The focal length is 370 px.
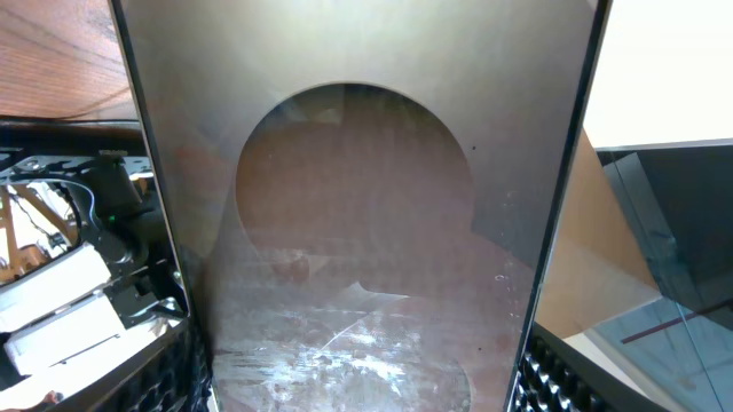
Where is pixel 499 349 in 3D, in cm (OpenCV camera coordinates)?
(3.0, 3.3, 8.5)

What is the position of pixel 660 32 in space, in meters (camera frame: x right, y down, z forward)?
(0.447, -0.268, 0.567)

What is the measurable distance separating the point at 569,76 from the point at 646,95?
77.7 cm

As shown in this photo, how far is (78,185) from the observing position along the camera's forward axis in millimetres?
389

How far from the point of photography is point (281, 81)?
0.063 meters

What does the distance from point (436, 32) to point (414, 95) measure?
0.41 inches

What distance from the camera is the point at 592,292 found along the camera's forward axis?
36.29 inches

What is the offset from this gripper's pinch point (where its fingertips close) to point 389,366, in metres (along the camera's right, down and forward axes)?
(0.006, 0.005, -0.007)

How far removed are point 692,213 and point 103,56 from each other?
0.990 meters

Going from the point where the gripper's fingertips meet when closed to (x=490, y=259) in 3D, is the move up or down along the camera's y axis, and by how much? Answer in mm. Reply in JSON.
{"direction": "up", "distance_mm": 23}

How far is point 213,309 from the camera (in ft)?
0.273

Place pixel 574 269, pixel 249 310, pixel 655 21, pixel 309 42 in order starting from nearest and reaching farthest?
pixel 309 42 → pixel 249 310 → pixel 655 21 → pixel 574 269

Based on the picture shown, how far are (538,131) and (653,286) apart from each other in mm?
1096

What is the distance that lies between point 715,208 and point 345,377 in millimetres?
880

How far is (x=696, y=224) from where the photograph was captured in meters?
0.747

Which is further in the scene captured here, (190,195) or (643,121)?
(643,121)

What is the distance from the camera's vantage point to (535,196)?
0.070 metres

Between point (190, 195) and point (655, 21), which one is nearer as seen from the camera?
point (190, 195)

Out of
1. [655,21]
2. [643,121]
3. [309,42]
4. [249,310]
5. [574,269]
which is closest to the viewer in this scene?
[309,42]

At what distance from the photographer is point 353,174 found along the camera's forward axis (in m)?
0.070

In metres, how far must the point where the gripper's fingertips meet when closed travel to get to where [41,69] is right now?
0.344

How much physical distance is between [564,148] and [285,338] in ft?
0.232

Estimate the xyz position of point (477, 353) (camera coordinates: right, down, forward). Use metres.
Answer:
(0.025, 0.034, 0.086)

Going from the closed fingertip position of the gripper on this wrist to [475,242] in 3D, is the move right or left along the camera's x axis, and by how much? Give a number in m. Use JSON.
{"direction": "right", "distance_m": 0.022}

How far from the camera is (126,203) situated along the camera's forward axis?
41.2cm

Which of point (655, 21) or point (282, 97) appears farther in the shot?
point (655, 21)

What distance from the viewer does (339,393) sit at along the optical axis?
0.093 m
